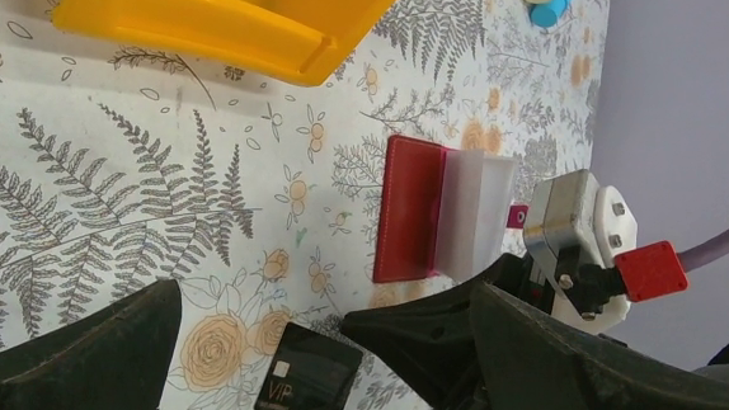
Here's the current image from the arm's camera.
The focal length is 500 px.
Looking down the gripper's axis, how far ahead of the tips is the dark card at (313, 368)? Use cm.
About 5.5 centimetres

Does the yellow bin at (273, 0) lie closer than 10 centimetres to the tips of the claw? Return a boolean.
False

Relative to my fingertips, how far to the side is the dark card at (313, 368)? Use cm.
1.0 centimetres to the left

